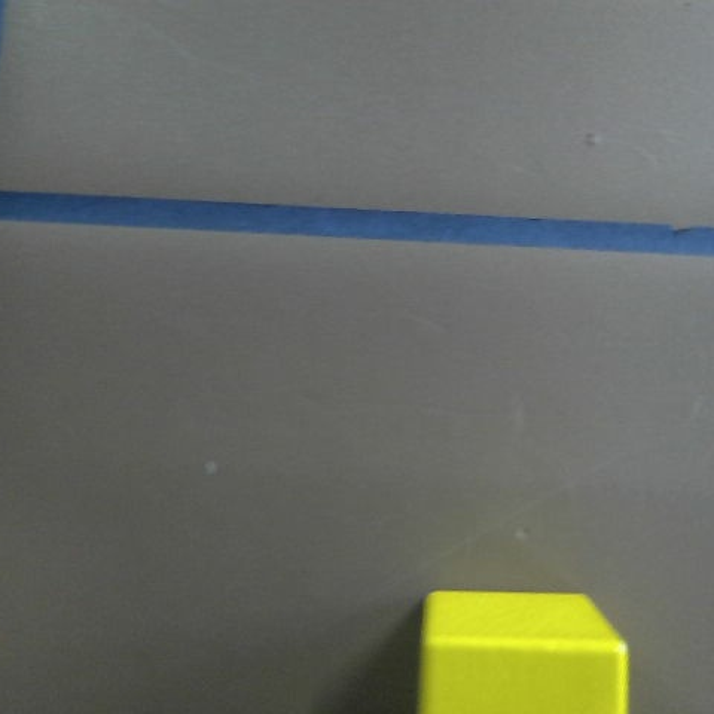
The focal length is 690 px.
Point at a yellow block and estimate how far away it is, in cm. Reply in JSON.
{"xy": [503, 653], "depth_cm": 16.8}
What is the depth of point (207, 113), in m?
0.230
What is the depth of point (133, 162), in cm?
22.8
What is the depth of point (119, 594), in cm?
21.5
